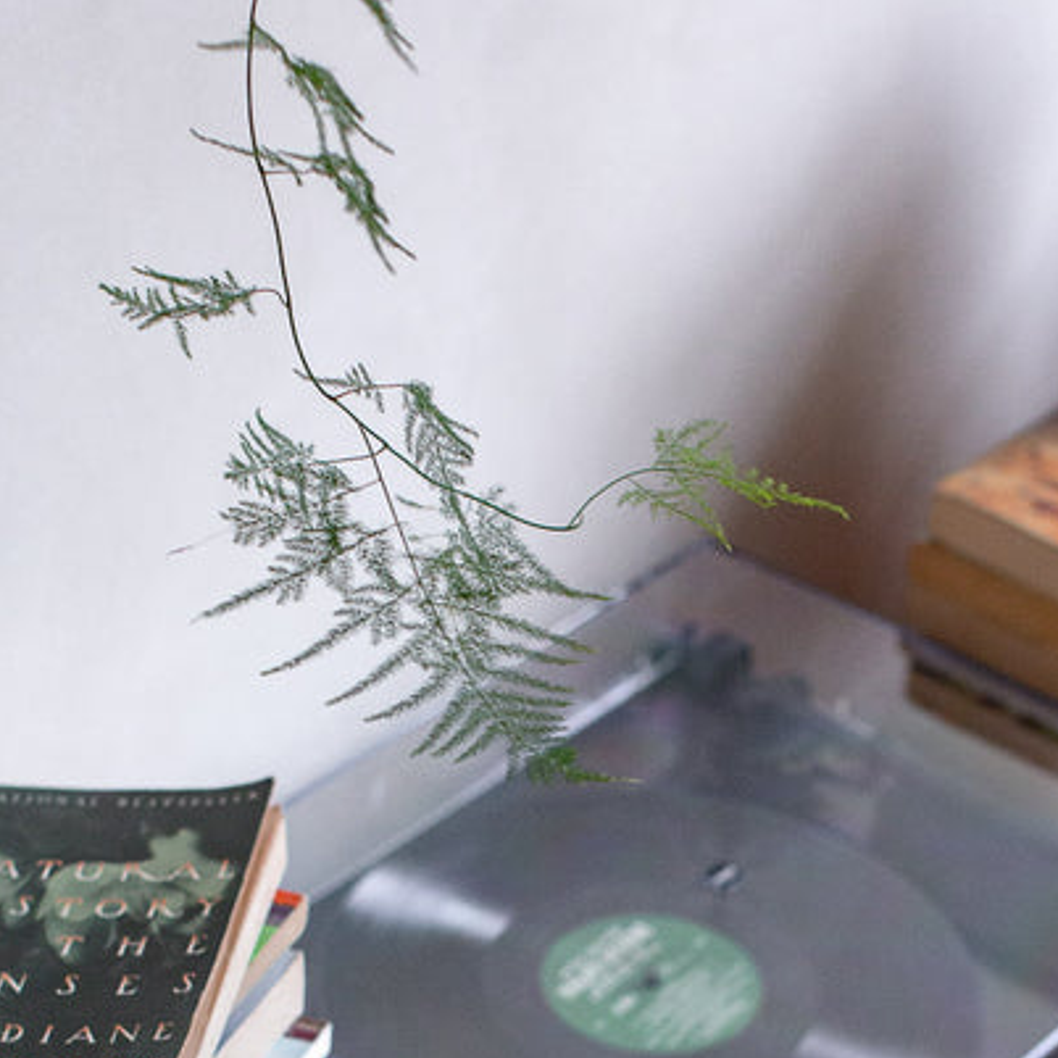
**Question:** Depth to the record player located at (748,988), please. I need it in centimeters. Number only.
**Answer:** 166.2

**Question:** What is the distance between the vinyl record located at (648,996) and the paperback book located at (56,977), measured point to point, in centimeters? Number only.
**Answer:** 36.2

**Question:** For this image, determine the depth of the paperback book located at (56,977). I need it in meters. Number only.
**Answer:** 1.362

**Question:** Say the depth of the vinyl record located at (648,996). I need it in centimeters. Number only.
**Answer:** 165.5

